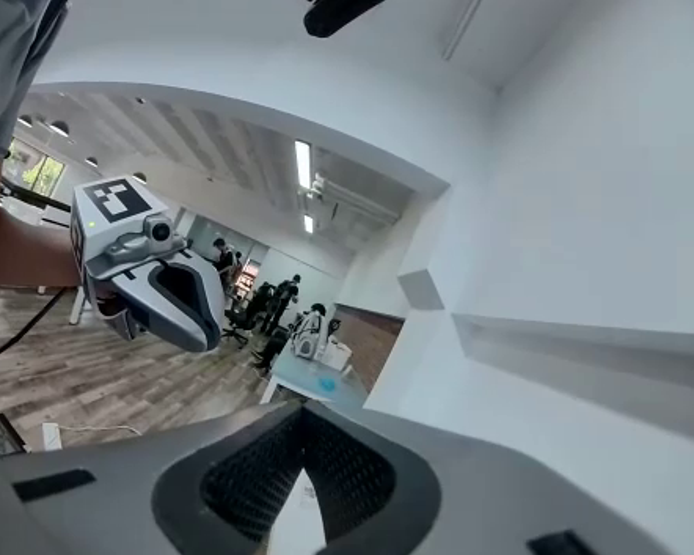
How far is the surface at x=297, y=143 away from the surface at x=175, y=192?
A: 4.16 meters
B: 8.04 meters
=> A
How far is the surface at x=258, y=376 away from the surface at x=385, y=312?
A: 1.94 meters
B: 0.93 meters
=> A
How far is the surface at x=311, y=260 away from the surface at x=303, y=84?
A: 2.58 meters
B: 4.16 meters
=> B
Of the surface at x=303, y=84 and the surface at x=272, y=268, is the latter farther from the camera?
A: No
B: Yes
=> B
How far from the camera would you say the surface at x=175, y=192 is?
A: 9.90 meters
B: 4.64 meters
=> B
